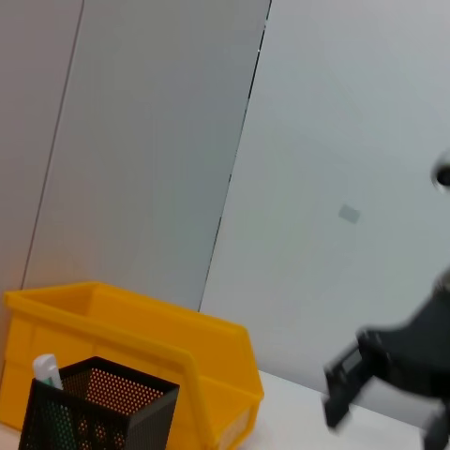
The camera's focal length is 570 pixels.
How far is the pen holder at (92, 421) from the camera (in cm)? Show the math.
Real size ≈ 9.3 cm
Opposite edges: (28, 403), (174, 403)
Apparent size = 174 - 28 = 146 px
Distance from the camera = focal length × real size / apparent size = 570 × 9.3 / 146 = 36.3 cm
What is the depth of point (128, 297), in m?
0.609
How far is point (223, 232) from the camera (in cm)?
90.3
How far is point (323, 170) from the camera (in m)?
0.863
